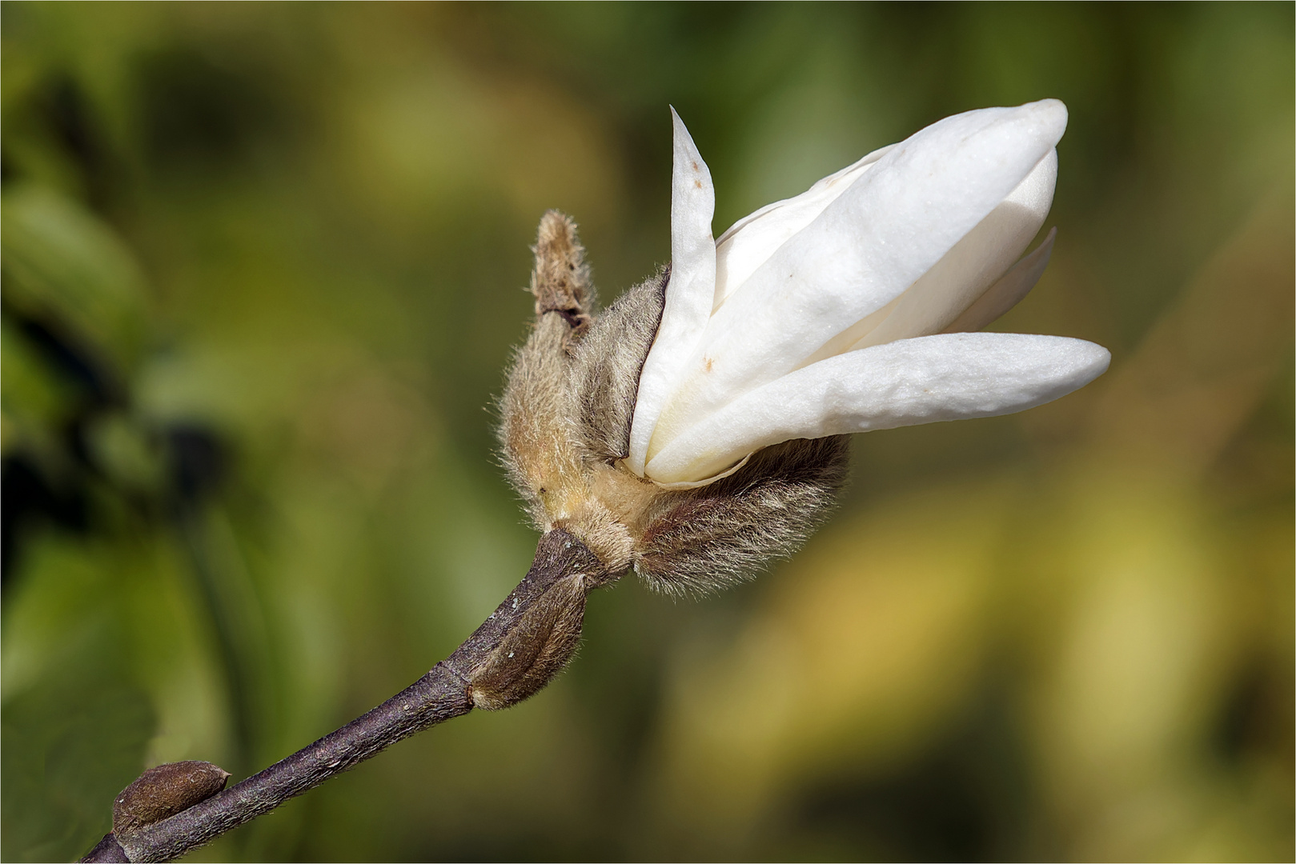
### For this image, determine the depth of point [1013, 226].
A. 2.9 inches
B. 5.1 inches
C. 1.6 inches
A.

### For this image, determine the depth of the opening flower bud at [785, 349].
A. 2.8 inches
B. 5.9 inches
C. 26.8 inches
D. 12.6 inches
A.

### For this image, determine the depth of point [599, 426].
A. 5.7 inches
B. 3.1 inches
B.

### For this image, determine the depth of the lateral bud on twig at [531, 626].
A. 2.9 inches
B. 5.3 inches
A.

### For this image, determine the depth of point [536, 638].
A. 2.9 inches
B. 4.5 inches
A.

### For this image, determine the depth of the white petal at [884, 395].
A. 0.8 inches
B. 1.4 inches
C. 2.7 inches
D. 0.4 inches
C.

